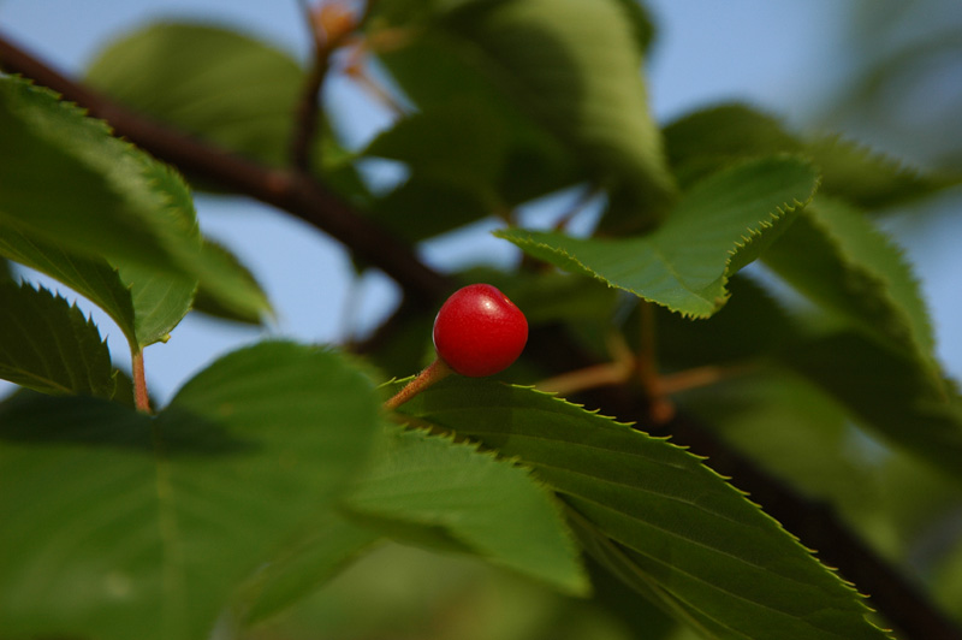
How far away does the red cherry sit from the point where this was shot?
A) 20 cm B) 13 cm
B
